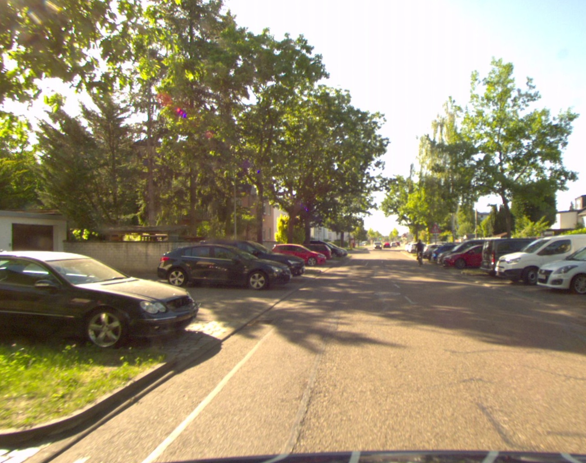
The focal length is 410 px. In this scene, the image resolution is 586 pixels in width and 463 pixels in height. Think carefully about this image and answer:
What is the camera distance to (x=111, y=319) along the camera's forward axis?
6.34m

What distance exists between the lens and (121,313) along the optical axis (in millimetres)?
6389

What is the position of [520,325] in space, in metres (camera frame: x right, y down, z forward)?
(4.50, 1.85, 7.29)

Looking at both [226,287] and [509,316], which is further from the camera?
[226,287]

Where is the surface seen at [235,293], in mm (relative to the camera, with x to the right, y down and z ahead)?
(-1699, 2042, 13709)

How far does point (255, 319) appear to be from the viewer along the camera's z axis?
9.39 m

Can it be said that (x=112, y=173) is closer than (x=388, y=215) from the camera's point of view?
Yes

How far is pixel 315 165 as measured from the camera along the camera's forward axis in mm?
28103

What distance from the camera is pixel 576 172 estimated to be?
16933 mm

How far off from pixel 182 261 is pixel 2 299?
294 inches

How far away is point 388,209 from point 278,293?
2274 inches

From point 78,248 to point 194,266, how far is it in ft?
30.2

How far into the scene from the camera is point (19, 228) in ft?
61.7

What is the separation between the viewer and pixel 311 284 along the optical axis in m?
17.1

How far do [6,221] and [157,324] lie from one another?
569 inches

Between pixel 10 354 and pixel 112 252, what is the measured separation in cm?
1477

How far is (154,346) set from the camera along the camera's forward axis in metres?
6.41

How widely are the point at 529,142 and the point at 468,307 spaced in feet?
40.2

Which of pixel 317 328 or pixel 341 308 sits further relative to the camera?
pixel 341 308

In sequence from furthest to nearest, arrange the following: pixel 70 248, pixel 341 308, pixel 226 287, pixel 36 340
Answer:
pixel 70 248, pixel 226 287, pixel 341 308, pixel 36 340

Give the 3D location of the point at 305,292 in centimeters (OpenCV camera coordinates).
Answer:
(59, 213, 1421)

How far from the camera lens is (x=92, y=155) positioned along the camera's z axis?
20.2m

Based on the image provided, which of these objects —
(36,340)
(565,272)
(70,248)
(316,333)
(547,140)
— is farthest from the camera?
(70,248)
